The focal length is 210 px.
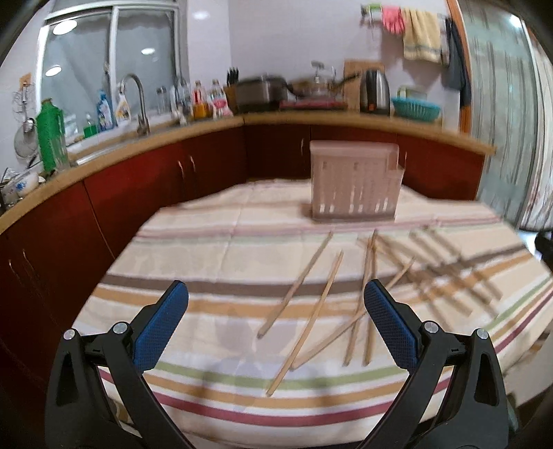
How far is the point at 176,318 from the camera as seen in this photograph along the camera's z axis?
93 mm

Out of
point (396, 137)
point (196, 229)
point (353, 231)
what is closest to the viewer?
point (353, 231)

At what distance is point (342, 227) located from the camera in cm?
40.1

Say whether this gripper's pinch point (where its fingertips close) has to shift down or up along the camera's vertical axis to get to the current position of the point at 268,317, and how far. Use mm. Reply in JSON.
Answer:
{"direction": "down", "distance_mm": 81}

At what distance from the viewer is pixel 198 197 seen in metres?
0.855

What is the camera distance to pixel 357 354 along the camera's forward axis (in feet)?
0.618

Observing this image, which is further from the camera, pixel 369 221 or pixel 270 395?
pixel 369 221

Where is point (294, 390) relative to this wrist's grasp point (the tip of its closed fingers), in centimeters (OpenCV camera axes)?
(1.8, 13.0, 3.0)

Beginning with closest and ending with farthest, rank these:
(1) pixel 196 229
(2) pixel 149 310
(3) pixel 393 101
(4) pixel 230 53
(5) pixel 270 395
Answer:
1. (2) pixel 149 310
2. (5) pixel 270 395
3. (1) pixel 196 229
4. (3) pixel 393 101
5. (4) pixel 230 53

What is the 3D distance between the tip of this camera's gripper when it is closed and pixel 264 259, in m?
0.209

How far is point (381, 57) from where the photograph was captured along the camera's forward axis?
34.32 inches

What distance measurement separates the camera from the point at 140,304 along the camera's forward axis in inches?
10.05

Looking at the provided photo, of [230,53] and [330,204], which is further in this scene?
[230,53]

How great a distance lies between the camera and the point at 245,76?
141.4cm

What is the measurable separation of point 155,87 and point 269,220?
1.445 metres

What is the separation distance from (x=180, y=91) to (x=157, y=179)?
0.808 m

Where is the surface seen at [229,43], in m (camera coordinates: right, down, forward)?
(-0.407, -1.527, 1.296)

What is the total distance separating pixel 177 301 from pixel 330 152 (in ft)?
1.056

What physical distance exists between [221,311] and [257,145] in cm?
90.3

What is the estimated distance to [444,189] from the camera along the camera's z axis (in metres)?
0.624

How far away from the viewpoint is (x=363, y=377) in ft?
0.535

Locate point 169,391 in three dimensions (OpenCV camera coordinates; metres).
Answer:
(-0.115, 0.179, 0.151)

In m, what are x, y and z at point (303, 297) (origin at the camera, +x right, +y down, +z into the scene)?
(0.034, 0.097, 0.268)

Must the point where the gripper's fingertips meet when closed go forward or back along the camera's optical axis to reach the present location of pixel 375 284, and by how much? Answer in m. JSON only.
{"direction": "back", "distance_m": 0.027}

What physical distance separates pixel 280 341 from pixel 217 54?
6.132ft

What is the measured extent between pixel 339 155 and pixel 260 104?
89.2 centimetres

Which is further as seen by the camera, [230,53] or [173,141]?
[230,53]
